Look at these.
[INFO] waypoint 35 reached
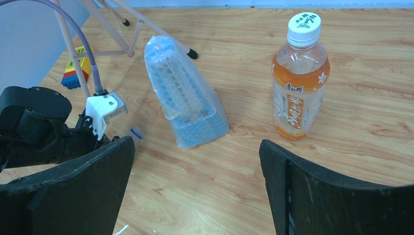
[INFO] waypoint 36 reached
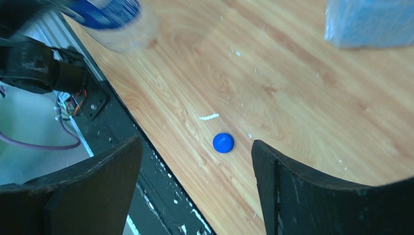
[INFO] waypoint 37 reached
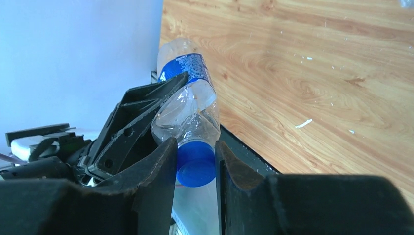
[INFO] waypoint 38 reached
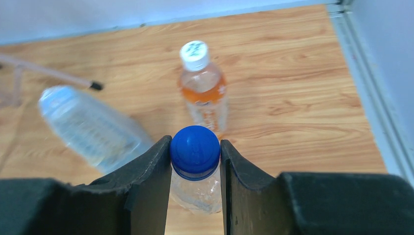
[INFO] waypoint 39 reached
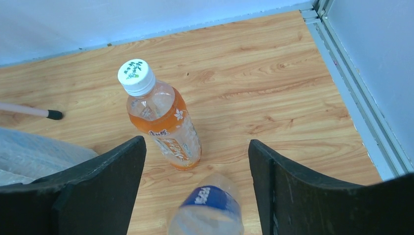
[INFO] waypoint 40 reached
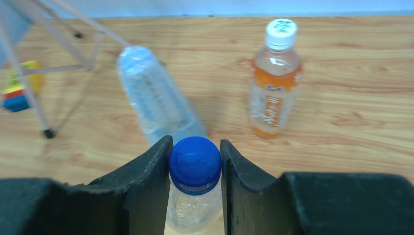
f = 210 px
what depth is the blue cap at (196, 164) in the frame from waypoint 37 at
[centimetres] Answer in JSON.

{"result_cm": 13.9}

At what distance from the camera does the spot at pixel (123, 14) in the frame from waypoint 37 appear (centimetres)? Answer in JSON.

{"result_cm": 63.3}

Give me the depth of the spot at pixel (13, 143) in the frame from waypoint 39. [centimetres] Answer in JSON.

{"result_cm": 21.4}

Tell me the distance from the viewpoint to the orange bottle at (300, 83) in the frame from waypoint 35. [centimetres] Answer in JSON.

{"result_cm": 23.9}

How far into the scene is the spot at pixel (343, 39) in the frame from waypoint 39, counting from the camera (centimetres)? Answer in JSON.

{"result_cm": 48.6}

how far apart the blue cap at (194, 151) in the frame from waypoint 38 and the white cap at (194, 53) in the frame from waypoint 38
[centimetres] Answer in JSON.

{"result_cm": 14.7}

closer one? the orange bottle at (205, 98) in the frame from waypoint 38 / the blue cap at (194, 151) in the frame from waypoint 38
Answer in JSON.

{"result": "blue cap"}

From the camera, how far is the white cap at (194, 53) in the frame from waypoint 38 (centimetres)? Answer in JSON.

{"result_cm": 23.5}

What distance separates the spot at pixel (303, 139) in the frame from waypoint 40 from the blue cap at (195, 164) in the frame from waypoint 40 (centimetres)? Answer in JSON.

{"result_cm": 32.8}

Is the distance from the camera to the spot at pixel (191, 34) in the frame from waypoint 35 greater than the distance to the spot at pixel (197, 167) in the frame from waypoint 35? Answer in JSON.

{"result": true}

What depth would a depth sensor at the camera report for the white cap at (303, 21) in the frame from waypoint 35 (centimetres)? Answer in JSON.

{"result_cm": 20.4}

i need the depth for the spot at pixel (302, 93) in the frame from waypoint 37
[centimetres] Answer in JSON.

{"result_cm": 35.2}

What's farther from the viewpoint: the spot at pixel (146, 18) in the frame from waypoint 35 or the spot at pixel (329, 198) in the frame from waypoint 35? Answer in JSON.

{"result": "spot at pixel (146, 18) in the frame from waypoint 35"}

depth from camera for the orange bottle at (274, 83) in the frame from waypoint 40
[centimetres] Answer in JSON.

{"result_cm": 25.8}

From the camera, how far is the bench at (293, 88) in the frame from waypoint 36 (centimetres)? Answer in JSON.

{"result_cm": 28.6}

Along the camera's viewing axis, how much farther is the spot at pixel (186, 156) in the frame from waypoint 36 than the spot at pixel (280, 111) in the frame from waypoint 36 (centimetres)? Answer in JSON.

{"result_cm": 5.6}

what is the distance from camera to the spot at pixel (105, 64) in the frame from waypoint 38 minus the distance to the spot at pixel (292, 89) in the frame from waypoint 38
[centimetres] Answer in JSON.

{"result_cm": 7.9}

